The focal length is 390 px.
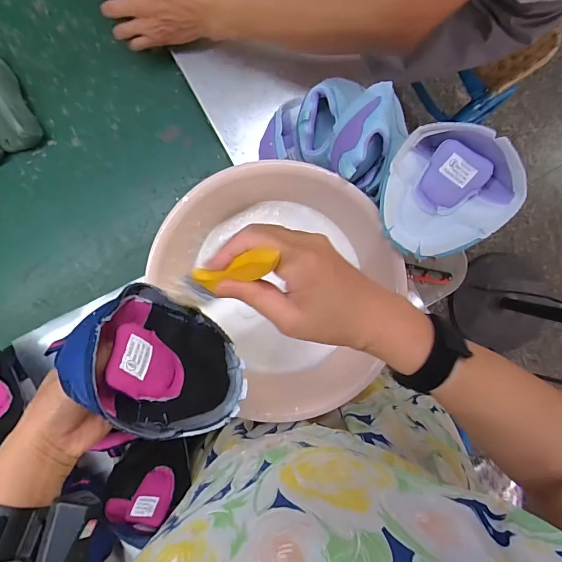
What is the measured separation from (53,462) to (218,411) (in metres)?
0.14

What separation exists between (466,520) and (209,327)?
25.9cm

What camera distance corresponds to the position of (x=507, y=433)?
31.0 cm

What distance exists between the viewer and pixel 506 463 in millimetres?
318

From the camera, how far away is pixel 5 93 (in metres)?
0.56

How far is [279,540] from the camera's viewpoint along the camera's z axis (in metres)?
0.21

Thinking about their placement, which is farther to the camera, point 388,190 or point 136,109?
point 136,109

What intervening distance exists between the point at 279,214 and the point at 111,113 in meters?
0.32

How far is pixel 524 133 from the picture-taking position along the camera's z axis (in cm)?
143.0

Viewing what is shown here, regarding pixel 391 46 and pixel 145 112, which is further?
pixel 145 112

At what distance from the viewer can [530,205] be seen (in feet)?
4.92

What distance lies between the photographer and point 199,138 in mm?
597

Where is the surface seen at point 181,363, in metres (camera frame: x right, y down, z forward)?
(-0.095, 0.079, 0.371)

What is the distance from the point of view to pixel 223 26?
49.2 centimetres

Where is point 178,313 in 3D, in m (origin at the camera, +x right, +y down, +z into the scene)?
(-0.101, 0.032, 0.381)

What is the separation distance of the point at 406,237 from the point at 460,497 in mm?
291

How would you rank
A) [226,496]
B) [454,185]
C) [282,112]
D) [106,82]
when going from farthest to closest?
[106,82]
[282,112]
[454,185]
[226,496]

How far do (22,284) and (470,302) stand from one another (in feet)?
4.28

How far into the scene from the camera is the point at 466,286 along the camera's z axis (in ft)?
4.44

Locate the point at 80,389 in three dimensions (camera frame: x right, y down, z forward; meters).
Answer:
(-0.150, 0.081, 0.291)

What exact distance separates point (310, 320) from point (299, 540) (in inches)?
5.04

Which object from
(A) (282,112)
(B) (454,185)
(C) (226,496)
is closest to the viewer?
(C) (226,496)

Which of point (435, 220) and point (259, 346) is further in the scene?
point (259, 346)
